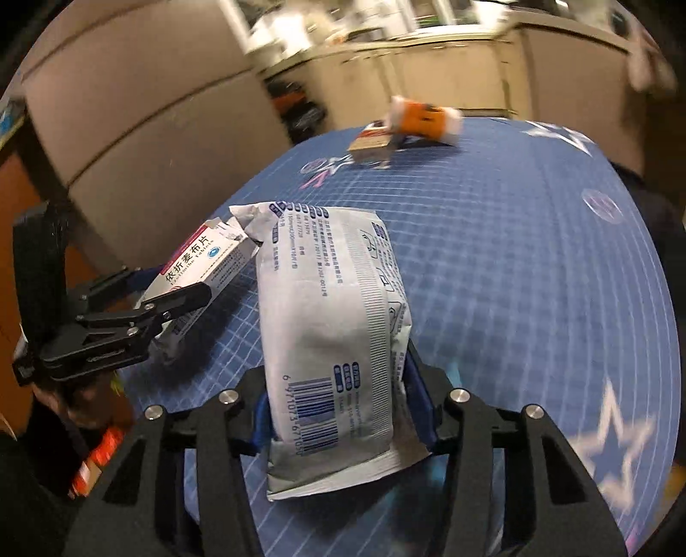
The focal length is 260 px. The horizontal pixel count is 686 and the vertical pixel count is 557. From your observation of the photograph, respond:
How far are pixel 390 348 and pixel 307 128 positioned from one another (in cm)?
104.6

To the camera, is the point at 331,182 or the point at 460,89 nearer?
the point at 331,182

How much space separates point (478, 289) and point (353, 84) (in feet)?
4.237

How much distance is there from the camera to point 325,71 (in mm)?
825

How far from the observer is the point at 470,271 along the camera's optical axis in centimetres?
14.9

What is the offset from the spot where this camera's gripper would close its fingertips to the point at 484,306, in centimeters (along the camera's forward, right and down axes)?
(0.1, 7.5, -2.3)

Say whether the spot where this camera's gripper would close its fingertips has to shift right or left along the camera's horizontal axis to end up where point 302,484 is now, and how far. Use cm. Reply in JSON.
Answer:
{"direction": "left", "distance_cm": 1.8}

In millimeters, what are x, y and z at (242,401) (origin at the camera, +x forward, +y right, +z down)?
(74, -33, 38)

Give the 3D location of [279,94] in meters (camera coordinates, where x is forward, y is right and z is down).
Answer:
(0.835, -0.268, -0.762)

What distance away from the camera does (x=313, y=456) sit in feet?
0.254

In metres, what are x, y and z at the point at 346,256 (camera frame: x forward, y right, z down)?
(0.093, 0.000, -0.009)

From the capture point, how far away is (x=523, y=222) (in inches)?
6.23

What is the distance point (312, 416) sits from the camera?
7.7 cm

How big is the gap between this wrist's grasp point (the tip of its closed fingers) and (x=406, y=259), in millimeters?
80

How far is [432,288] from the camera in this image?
151 mm

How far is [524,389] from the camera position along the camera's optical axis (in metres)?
0.094

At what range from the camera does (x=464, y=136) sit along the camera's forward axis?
29.1 centimetres

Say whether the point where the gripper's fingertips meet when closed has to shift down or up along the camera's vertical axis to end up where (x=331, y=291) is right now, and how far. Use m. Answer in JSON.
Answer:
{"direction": "up", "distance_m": 0.034}

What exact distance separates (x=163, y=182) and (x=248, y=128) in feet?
0.868

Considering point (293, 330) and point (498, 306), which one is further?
point (498, 306)

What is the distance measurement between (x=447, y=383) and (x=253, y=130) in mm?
697

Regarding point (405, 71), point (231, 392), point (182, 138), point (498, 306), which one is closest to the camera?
point (231, 392)

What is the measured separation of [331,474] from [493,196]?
0.734ft

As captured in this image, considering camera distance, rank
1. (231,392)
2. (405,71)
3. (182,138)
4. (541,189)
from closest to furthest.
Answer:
1. (231,392)
2. (541,189)
3. (182,138)
4. (405,71)

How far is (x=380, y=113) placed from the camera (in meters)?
1.272

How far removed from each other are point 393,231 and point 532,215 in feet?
0.373
